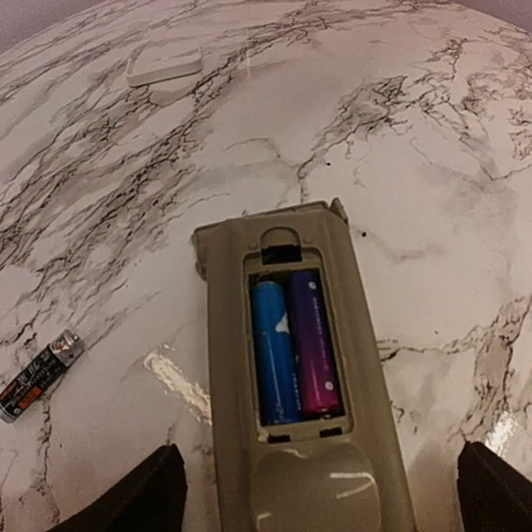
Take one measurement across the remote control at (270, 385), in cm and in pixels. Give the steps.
True span ≈ 4.6 cm
Edge pixels: (210, 398), (380, 363)
Apparent span = √((380 - 210)² + (398 - 363)²) = 174 px
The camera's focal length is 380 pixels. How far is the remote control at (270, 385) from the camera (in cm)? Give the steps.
Distance = focal length · true span / apparent span = 380 · 4.6 / 174 = 10.0 cm
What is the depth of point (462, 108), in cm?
21.4
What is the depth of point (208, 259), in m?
0.119
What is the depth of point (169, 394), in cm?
11.0
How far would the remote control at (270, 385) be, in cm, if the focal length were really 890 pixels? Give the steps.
Distance = focal length · true span / apparent span = 890 · 4.6 / 174 = 23.5 cm
